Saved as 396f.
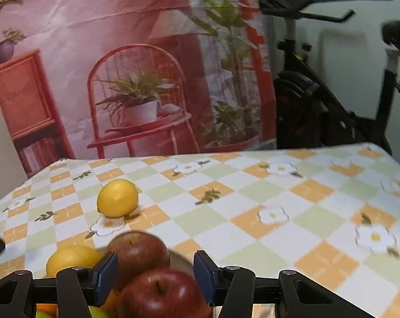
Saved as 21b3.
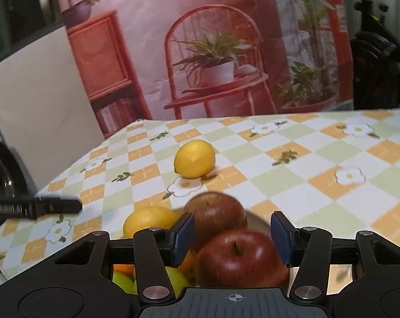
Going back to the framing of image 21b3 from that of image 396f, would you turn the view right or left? left
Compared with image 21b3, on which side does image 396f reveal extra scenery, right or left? right
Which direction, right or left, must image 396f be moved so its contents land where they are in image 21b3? right
